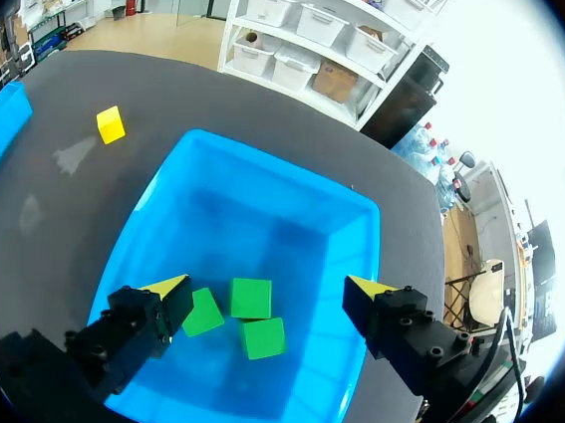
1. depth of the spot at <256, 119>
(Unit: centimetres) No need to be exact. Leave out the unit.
27
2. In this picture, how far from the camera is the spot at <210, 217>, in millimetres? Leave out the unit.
190
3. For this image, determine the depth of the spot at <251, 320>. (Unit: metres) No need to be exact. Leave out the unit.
0.14
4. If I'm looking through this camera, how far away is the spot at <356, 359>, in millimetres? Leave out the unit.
113
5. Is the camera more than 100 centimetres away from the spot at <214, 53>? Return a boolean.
true
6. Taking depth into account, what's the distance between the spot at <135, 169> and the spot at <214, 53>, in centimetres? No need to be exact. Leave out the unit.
212
